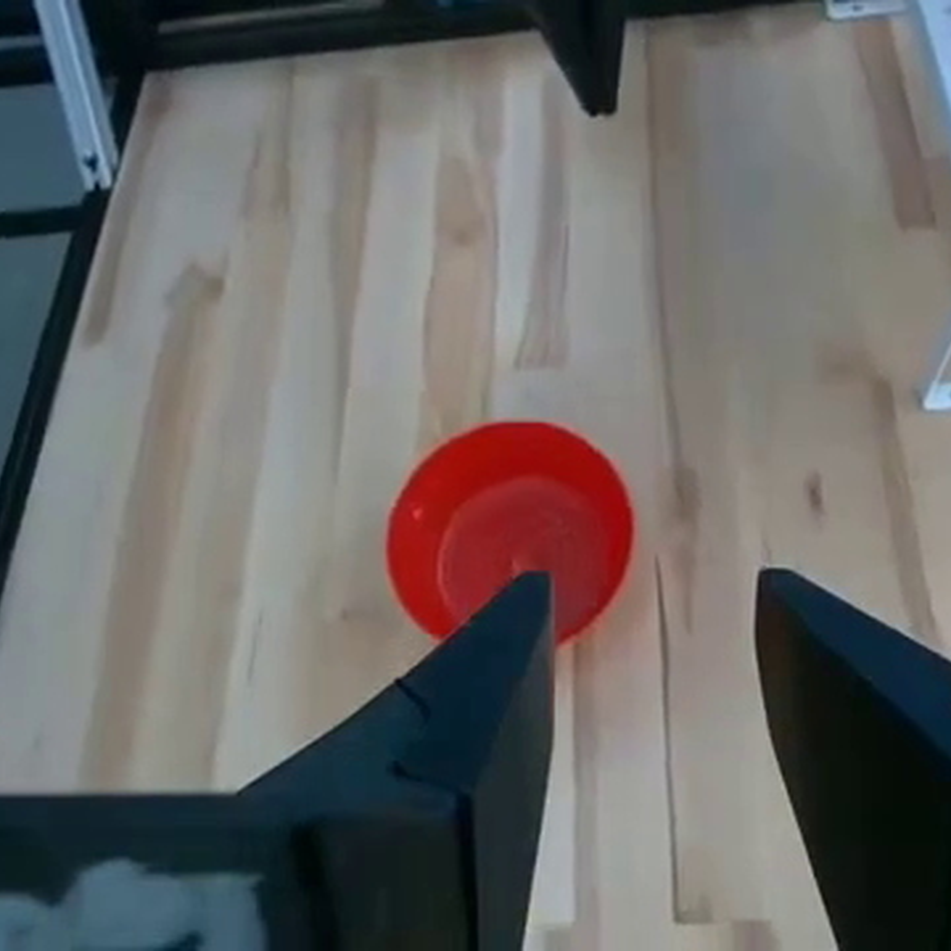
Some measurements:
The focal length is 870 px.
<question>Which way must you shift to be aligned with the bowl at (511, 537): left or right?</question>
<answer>left</answer>
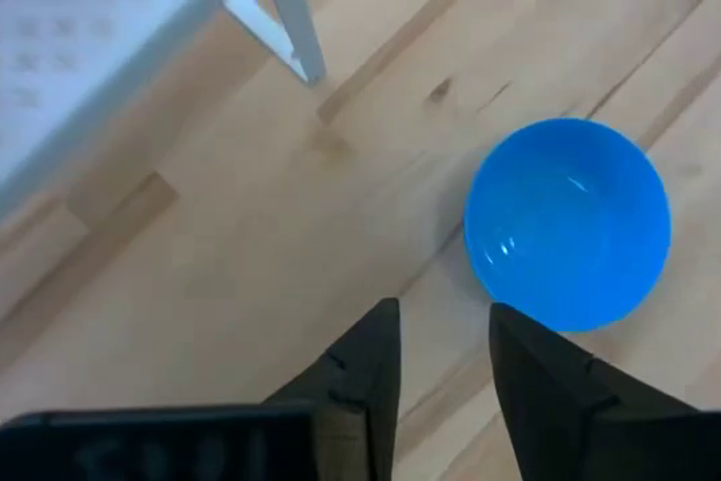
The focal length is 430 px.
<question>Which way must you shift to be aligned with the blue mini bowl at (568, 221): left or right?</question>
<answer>right</answer>
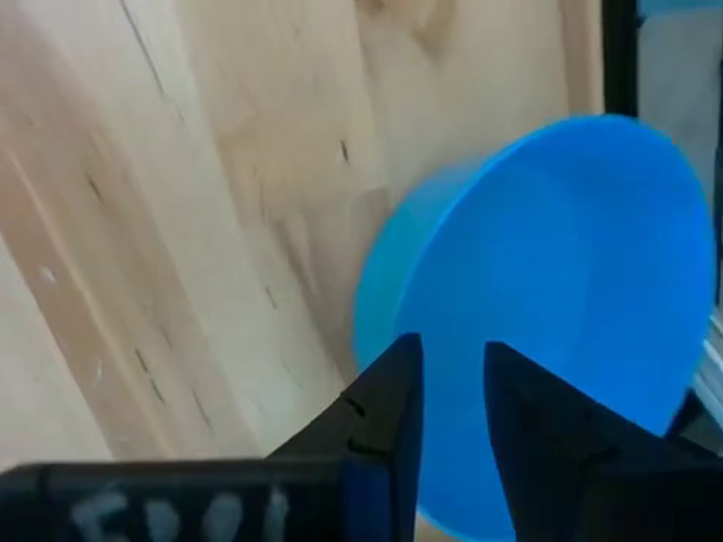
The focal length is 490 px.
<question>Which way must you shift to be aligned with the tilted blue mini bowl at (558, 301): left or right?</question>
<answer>right</answer>
